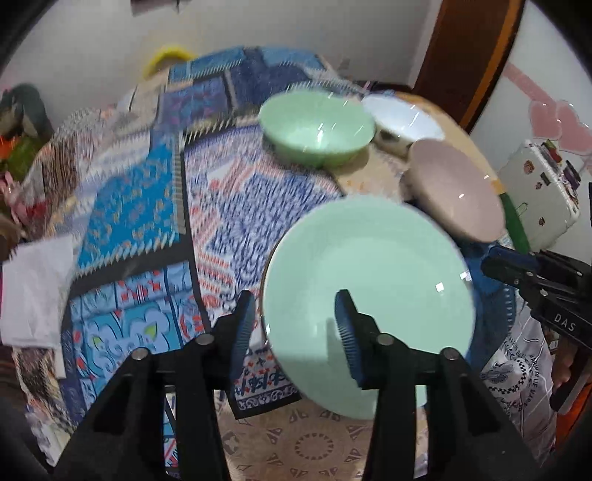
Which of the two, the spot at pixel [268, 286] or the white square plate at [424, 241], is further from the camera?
I don't see the white square plate anywhere in the frame.

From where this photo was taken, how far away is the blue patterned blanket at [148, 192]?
Approx. 247 mm

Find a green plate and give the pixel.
[369, 296]

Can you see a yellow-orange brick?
Nope

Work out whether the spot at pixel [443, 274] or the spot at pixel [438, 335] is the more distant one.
The spot at pixel [443, 274]

